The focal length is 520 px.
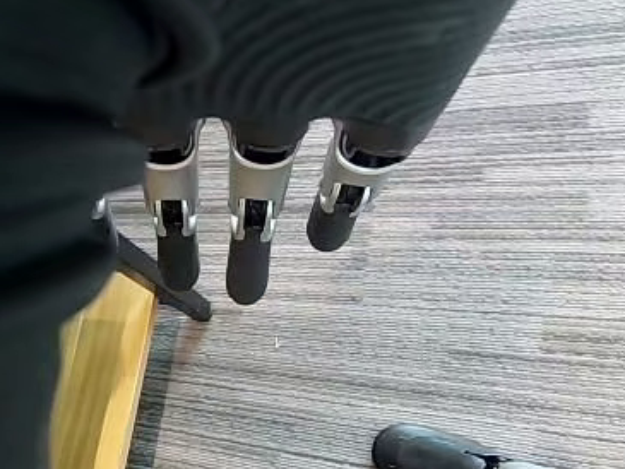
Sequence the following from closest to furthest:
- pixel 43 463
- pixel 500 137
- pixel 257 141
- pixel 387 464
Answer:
1. pixel 43 463
2. pixel 257 141
3. pixel 387 464
4. pixel 500 137

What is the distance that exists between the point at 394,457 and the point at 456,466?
0.176 feet

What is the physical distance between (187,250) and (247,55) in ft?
0.32

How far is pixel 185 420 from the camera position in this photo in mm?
559

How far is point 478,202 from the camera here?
0.59 metres

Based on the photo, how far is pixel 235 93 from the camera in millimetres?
69

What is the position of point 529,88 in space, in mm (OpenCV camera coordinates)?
(226, -153, 629)

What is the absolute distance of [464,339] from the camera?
0.54 metres

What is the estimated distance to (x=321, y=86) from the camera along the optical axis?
0.07m

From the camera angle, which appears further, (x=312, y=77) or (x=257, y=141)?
(x=257, y=141)

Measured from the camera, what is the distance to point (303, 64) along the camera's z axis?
0.07 meters

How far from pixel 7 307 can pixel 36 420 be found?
0.02 metres

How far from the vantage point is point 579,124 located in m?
0.60

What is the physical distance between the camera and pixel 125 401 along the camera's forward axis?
48.4cm

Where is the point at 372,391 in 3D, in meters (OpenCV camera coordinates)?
(0.061, 0.162, 0.535)

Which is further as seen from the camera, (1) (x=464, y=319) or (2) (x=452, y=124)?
(2) (x=452, y=124)

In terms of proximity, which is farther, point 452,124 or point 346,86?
point 452,124

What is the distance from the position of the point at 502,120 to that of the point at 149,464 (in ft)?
1.80

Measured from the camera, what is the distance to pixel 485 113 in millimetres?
629

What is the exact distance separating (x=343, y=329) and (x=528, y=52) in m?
0.37

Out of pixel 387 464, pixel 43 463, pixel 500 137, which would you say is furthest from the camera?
pixel 500 137

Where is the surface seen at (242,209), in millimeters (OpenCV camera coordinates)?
(-20, -7, 145)

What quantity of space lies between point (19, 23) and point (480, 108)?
0.64 m
